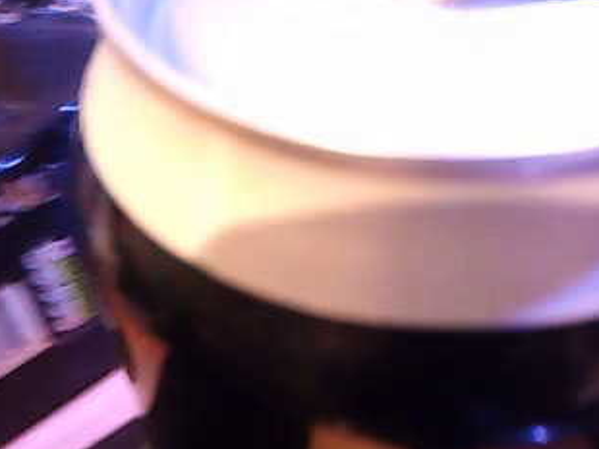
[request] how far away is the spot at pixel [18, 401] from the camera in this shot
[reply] Estimated at 37.5 cm.
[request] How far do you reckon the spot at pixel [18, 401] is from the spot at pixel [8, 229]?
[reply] About 7.7 cm, straight-line.
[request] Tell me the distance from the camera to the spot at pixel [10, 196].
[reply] Close to 33.9 cm.
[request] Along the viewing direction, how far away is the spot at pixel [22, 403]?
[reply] I'd say 37.8 cm.
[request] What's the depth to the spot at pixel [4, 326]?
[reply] It's roughly 35.7 cm from the lens.
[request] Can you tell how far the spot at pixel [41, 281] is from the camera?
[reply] 36.0 cm from the camera.
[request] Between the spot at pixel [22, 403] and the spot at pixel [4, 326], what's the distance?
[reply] Around 4.0 cm.
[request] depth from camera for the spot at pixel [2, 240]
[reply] It's 34.3 cm away.
